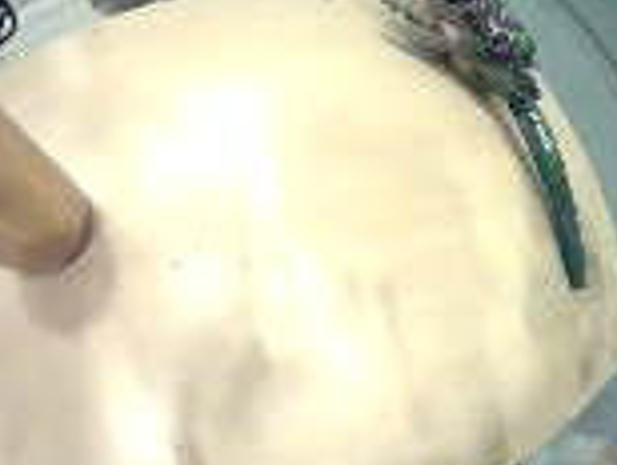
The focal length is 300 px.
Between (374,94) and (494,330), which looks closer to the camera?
(494,330)

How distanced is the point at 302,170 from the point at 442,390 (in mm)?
261

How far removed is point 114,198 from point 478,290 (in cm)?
38.8

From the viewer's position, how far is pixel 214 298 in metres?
0.245

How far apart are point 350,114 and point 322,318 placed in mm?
230

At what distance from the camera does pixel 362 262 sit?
0.963 ft

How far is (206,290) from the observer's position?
24.6 centimetres

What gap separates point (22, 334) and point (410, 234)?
0.396 m

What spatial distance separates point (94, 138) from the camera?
0.885 ft

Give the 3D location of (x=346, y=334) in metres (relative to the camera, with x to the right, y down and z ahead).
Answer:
(0.037, 0.090, 0.266)

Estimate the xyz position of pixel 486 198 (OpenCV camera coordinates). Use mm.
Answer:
(222, -54, 373)

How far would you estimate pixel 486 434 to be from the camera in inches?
10.80

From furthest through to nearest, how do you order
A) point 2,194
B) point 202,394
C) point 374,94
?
point 374,94 > point 202,394 > point 2,194

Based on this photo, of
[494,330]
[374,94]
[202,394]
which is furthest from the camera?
[374,94]

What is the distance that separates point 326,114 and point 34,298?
352 millimetres

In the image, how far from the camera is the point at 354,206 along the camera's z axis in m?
0.312

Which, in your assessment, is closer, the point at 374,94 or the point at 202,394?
the point at 202,394

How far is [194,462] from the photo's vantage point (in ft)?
0.625

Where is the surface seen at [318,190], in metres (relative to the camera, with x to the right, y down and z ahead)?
(0.010, -0.041, 0.307)

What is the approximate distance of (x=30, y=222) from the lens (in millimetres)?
143

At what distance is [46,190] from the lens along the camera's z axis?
15.5 cm

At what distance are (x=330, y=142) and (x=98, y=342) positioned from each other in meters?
0.301
